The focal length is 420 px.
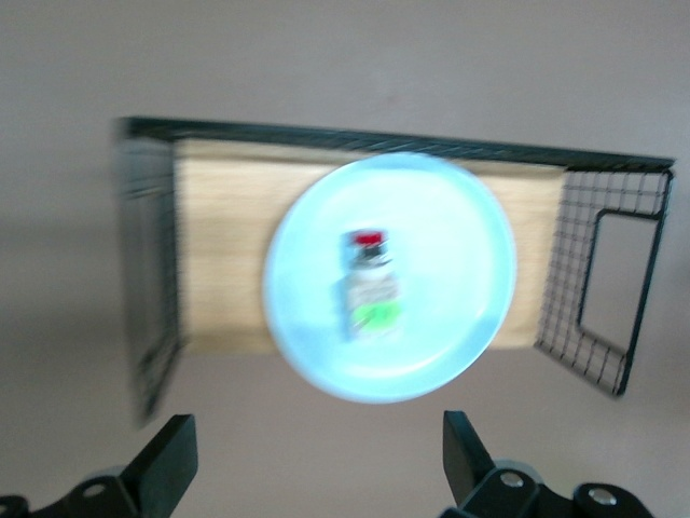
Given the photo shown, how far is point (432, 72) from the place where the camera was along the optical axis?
1.461ft

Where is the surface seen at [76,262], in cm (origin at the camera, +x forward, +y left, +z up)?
(42.9, 28.2, 0.1)

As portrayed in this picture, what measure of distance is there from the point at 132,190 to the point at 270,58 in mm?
192

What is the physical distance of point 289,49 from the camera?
0.42 meters

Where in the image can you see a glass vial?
[369,282]

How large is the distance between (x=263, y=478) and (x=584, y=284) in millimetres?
471

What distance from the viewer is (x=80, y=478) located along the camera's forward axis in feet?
1.60

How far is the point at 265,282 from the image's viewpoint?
320mm

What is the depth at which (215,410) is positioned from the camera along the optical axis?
1.630 feet

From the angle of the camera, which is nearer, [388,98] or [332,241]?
[332,241]

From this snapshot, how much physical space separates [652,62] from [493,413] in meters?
0.48

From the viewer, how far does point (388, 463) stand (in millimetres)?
560

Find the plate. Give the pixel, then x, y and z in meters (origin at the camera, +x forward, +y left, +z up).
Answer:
(453,260), at (0.332, -0.083, 0.002)

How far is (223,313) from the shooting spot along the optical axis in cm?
32.0

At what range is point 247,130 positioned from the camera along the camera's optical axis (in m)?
0.28

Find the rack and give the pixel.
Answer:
(603, 280)

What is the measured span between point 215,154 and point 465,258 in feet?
0.67

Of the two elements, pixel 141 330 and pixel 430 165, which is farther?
pixel 141 330

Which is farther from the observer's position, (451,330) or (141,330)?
(141,330)

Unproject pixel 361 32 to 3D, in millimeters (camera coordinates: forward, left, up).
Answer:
(423, -14, 235)
